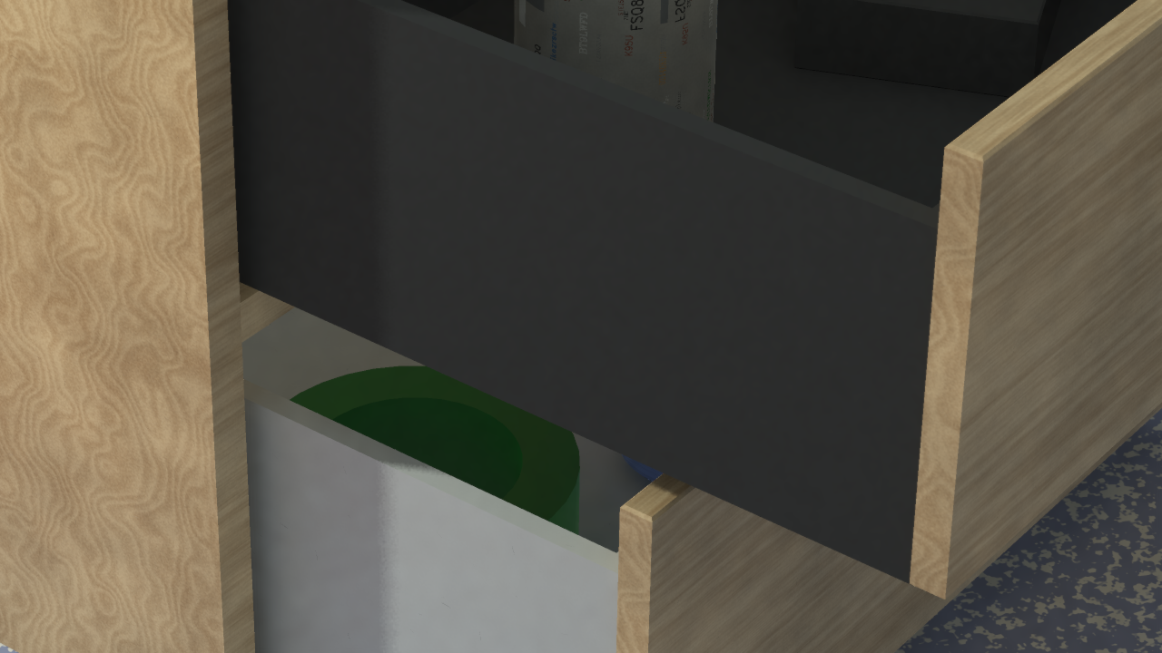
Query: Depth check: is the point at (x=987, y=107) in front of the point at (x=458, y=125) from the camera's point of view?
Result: No.
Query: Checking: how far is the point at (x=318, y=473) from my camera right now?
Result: Looks like 1.22 m.
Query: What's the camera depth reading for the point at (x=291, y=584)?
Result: It's roughly 1.25 m from the lens.
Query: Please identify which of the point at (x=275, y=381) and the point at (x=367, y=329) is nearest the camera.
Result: It's the point at (x=367, y=329).
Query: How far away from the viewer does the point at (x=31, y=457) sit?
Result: Somewhere near 1.27 m.
